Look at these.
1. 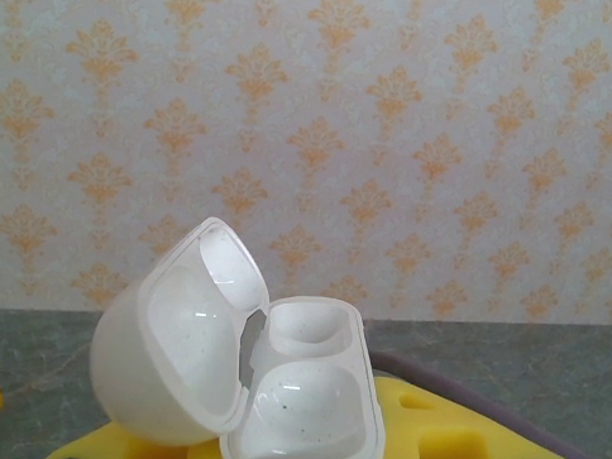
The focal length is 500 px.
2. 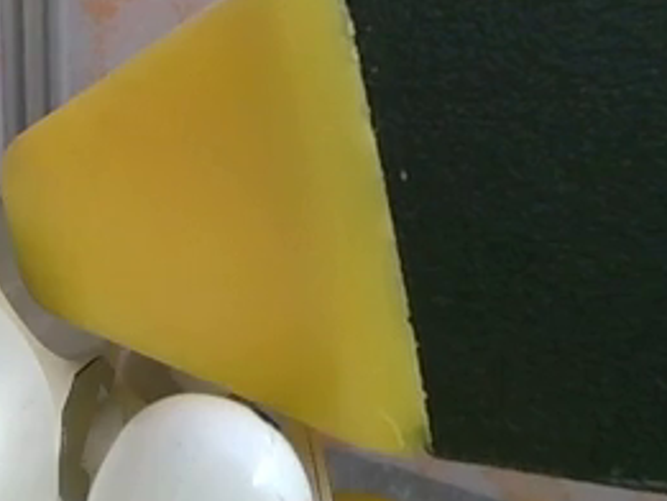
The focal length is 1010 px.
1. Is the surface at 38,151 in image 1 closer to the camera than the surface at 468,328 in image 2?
No
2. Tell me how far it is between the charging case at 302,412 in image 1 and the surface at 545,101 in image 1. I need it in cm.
58.0 centimetres
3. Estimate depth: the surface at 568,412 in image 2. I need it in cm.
6.9 centimetres
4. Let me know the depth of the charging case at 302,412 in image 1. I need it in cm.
6.9 centimetres
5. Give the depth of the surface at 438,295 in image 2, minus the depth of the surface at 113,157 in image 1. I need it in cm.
-42.3 centimetres
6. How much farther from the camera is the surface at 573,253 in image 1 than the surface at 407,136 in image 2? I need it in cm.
60.1 centimetres
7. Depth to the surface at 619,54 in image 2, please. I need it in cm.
6.3 centimetres
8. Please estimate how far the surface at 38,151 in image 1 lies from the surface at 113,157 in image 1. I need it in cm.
6.9 centimetres
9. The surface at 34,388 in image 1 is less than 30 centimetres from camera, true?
No
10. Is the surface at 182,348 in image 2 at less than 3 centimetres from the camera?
No
